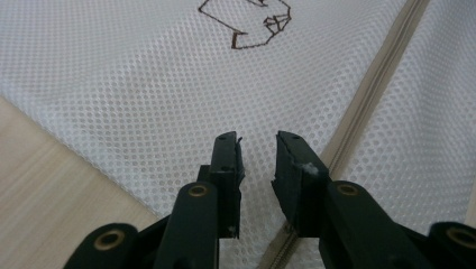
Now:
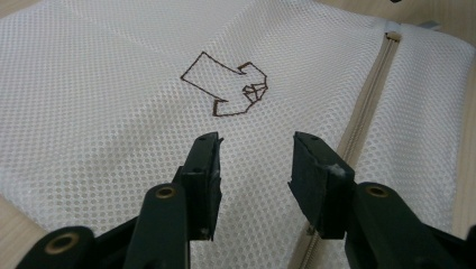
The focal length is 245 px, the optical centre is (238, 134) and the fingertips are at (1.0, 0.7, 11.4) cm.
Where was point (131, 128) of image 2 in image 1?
[149, 59]
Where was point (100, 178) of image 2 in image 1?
[120, 106]
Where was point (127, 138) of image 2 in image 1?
[145, 68]
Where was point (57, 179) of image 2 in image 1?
[79, 104]
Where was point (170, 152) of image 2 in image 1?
[188, 85]
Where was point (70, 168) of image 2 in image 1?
[90, 95]
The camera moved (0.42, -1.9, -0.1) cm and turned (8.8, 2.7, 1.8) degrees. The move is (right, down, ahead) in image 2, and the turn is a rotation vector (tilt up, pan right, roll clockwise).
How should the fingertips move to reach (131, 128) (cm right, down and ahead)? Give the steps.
Same point in image 1: (149, 59)
Lens distortion: small
Without the rotation = (149, 59) rotated by (-8.8, -2.7, -1.8) degrees = (137, 101)
Shift in y = 101 - 128 = -27 px
Pixels from centre = 101 - 134 = -33 px
Depth = (focal length * move down - pixels from centre * move ahead) / shift = (245 * (-1.9) - (-33) * (-0.1)) / (-27) = (-465.5 - 3.3) / (-27) = -468.8 / (-27) = 17.4 cm
Right of the camera = (x - centre x) * depth / focal length = (131 - 238) * 17.4 / 245 = -7.6 cm
Down from the camera = (y - centre y) * depth / focal length = (128 - 134) * 17.4 / 245 = -0.4 cm
Offset = (right, down, depth) - fingertips = (-7.6, -0.4, 17.4) - (1.0, 0.7, 11.4) = (-8.6, -1.1, 6.0) cm
Between the fingers? no
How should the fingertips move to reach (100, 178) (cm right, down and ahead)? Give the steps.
Same point in image 1: (120, 106)
Lens distortion: small
Without the rotation = (120, 106) rotated by (-8.8, -2.7, -1.8) degrees = (106, 148)
Shift in y = 148 - 178 = -30 px
Pixels from centre = 148 - 134 = 14 px
Depth = (focal length * move down - pixels from centre * move ahead) / shift = (245 * (-1.9) - 14 * (-0.1)) / (-30) = (-465.5 - (-1.4)) / (-30) = -464.1 / (-30) = 15.5 cm
Right of the camera = (x - centre x) * depth / focal length = (100 - 238) * 15.5 / 245 = -8.7 cm
Down from the camera = (y - centre y) * depth / focal length = (178 - 134) * 15.5 / 245 = 2.8 cm
Offset = (right, down, depth) - fingertips = (-8.7, 2.8, 15.5) - (1.0, 0.7, 11.4) = (-9.7, 2.1, 4.1) cm
Between the fingers? no
